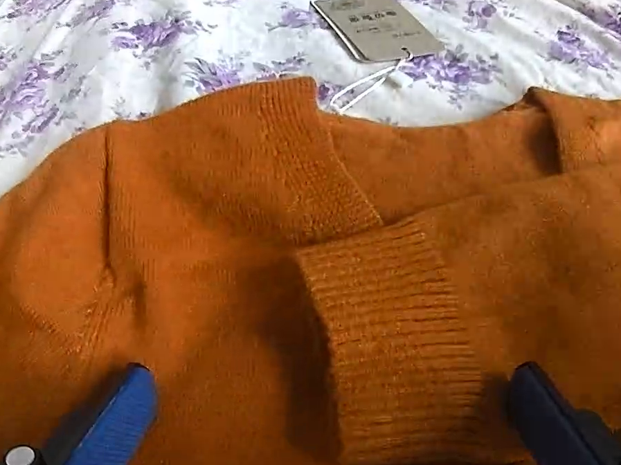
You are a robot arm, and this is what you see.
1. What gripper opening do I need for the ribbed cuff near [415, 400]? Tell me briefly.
My estimate is 37 mm.
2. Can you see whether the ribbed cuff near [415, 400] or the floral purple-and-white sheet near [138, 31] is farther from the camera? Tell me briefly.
The floral purple-and-white sheet sits farther back.
